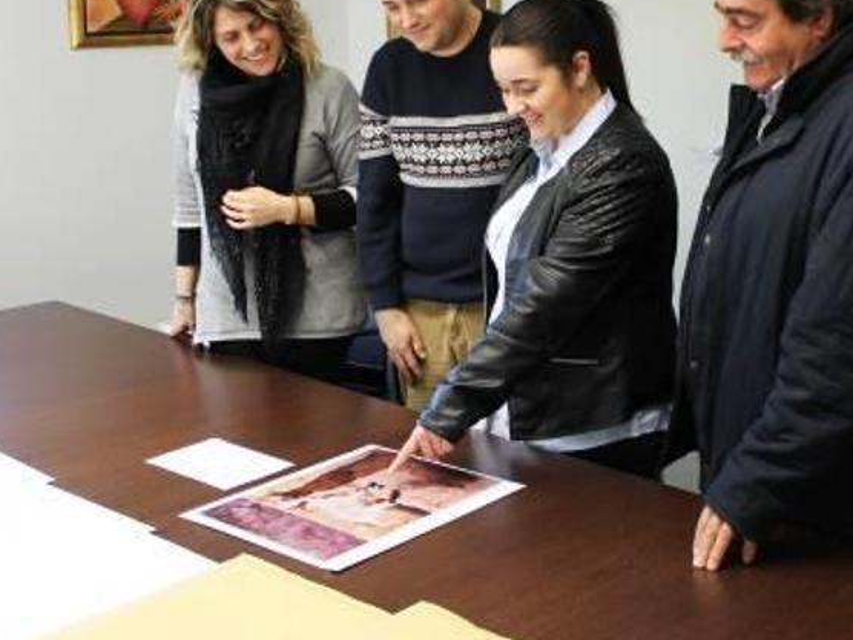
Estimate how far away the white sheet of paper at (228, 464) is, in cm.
165.0
